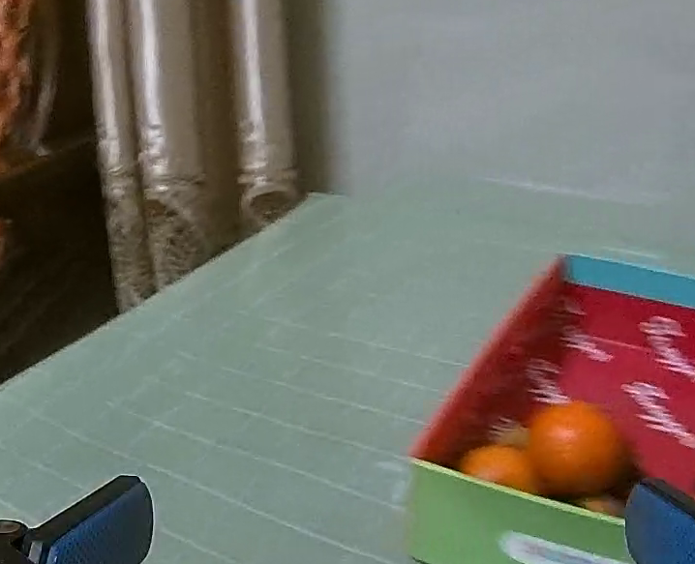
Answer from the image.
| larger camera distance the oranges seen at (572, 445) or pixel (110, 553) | The oranges seen at (572, 445). |
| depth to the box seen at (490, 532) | 26.5 cm. |
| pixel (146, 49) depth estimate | 67.9 cm. |
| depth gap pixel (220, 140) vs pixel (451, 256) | 16.3 cm. |
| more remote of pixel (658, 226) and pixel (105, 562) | Pixel (658, 226). |
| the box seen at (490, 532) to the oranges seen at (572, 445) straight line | 5.0 cm. |
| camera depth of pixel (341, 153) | 79.8 cm. |
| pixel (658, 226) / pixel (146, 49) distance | 52.6 cm. |
